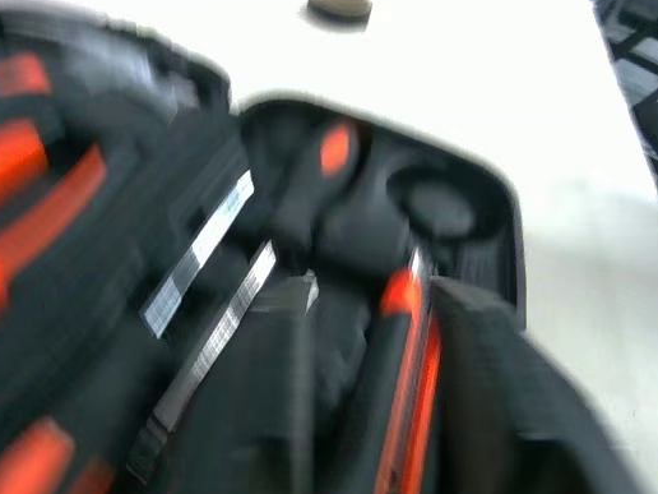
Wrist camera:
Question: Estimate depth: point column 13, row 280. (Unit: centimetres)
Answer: Approx. 14.1 cm

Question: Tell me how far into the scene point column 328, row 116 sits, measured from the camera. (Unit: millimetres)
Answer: Approx. 243 mm

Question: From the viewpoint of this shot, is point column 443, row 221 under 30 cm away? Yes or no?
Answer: Yes

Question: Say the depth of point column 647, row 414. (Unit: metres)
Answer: Approx. 0.192 m

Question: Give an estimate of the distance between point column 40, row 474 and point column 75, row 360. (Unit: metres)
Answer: Approx. 0.030 m

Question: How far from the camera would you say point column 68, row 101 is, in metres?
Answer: Approx. 0.203 m

